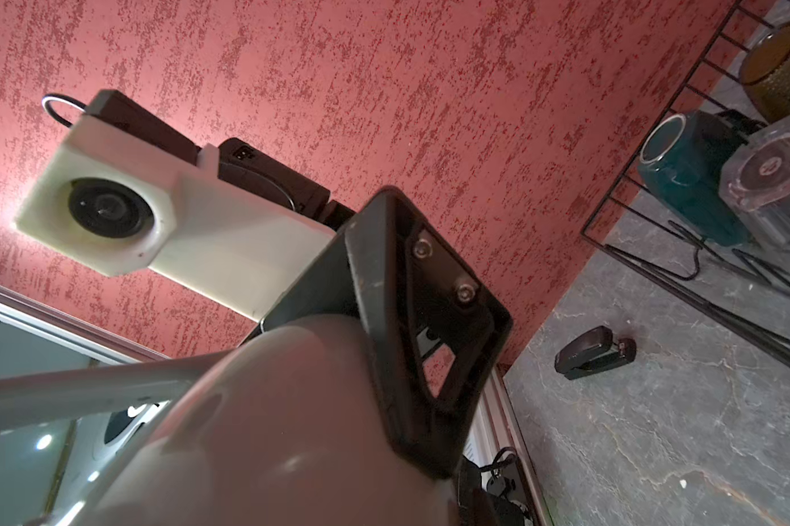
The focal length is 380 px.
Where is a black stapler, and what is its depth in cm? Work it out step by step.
Pixel: (595, 355)
Opposite edges: (554, 364), (633, 338)
Span in the image = √((633 − 554)² + (364 − 338)²) = 83 px
Actual span ≈ 10.3 cm
Distance = focal length × actual span / span in the image = 380 × 10.3 / 83 = 47.2 cm
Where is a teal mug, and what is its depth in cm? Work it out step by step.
Pixel: (682, 178)
Opposite edges: (688, 112), (695, 229)
Span in the image = √((695 − 688)² + (229 − 112)²) = 117 px
Actual span ≈ 9.9 cm
Distance = focal length × actual span / span in the image = 380 × 9.9 / 117 = 32.2 cm
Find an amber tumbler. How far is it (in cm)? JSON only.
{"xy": [783, 75], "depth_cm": 30.9}
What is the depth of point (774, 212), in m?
0.265
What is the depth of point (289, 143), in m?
0.578
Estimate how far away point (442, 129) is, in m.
0.587
